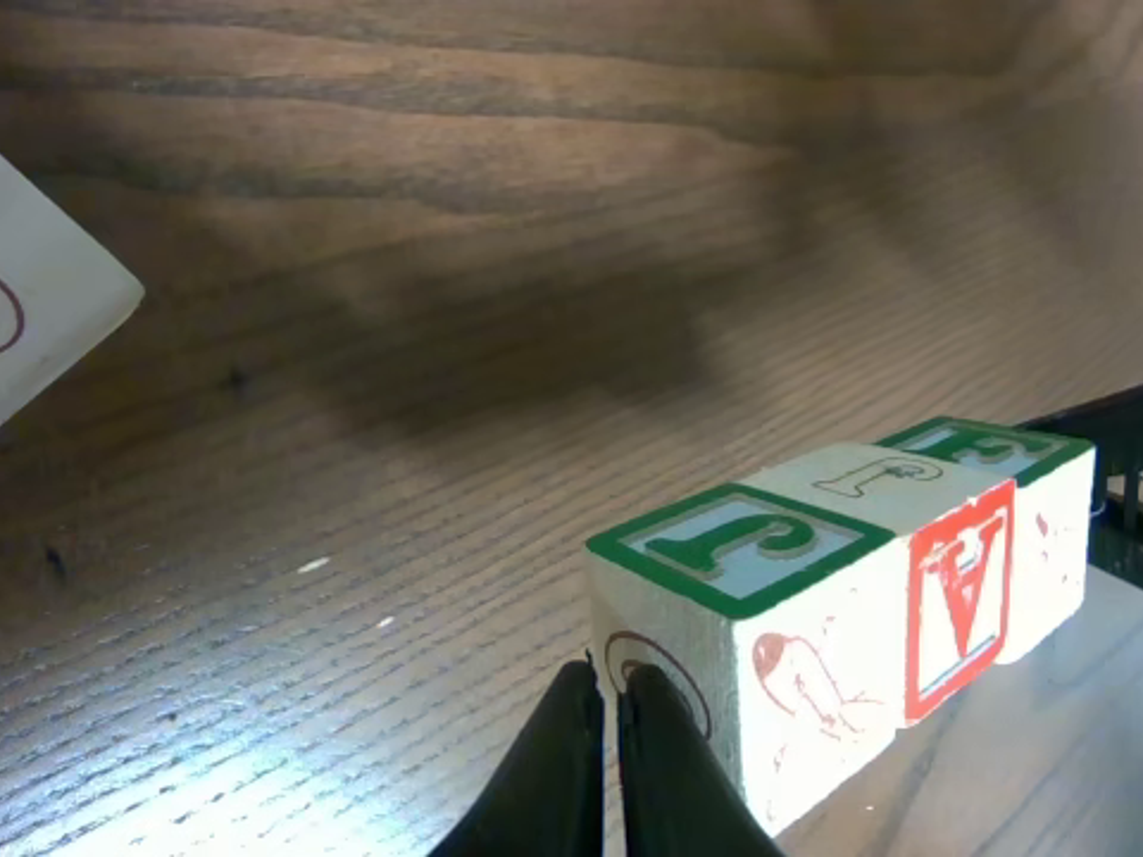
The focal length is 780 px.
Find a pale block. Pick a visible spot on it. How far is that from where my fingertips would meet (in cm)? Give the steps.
Where the fingertips would meet: pixel (608, 703), depth ≈ 9.5 cm
Pale block: pixel (803, 586), depth ≈ 8.5 cm
Ahead = object depth - fingertip depth = 8.5 - 9.5 = -1.0 cm
Right of the fingertips ≈ 2.1 cm
Down from the fingertips ≈ -1.7 cm
Distance = √(ahead² + right² + down²) = √((-1.0)² + 2.1² + (-1.7)²) = 2.9 cm
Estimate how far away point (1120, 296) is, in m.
0.35
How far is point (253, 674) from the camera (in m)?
0.13
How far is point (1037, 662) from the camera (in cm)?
29.4
